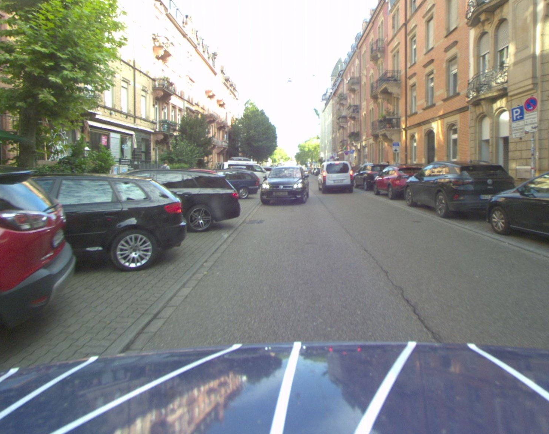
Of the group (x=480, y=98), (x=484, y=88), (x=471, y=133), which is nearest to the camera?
(x=480, y=98)

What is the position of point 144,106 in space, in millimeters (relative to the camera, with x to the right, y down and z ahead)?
(-10317, -8953, 27059)

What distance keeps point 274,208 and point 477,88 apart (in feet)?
33.9

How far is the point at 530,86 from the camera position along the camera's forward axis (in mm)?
10199

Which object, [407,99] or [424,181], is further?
[407,99]

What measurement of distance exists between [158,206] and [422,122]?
19522mm

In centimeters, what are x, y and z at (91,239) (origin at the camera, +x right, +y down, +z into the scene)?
(-247, 28, 491)

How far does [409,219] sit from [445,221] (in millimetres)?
1187

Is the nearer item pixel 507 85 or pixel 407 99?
pixel 507 85

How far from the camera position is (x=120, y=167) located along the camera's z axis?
1552 cm

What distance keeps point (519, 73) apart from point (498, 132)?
8.62 feet

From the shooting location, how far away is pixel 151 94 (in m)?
27.8

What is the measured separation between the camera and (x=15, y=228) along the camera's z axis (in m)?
2.94

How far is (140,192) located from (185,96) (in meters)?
34.4

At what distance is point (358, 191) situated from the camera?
67.9 feet

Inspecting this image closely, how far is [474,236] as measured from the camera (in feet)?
24.6

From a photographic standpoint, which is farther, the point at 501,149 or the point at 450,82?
the point at 450,82

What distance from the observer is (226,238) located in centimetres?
845

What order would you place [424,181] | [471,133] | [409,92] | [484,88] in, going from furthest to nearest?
[409,92] > [471,133] > [484,88] > [424,181]

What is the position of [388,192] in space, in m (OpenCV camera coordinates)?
(5.11, -1.12, 14.71)

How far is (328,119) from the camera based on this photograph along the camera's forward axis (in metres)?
74.9

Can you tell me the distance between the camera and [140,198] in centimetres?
531

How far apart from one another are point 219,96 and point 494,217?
5134cm
